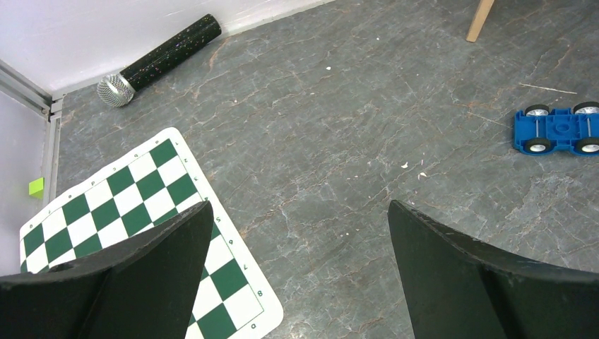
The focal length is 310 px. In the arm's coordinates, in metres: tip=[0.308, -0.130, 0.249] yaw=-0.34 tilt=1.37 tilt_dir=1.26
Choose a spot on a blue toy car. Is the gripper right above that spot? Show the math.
Blue toy car: at (556, 130)
Going straight down, the gripper lands at: (332, 280)
Offset right in the image ≈ 0.279 m
Offset up in the image ≈ 0.157 m
Image right, in the arm's axes = (cos(yaw), sin(yaw)) = (cos(-0.34), sin(-0.34)) = (0.943, -0.333)
Image up, in the arm's axes = (-sin(yaw), cos(yaw)) = (0.333, 0.943)
Move = offset right × image right + offset up × image up = 0.279 × (0.943, -0.333) + 0.157 × (0.333, 0.943) = (0.315, 0.055) m
New position = tip + move = (0.308, -0.130) + (0.315, 0.055) = (0.623, -0.075) m
Length of the move = √(0.315² + 0.055²) = 0.320 m
Lined up (within 0.02 m)? 0.320 ≥ 0.02, so no
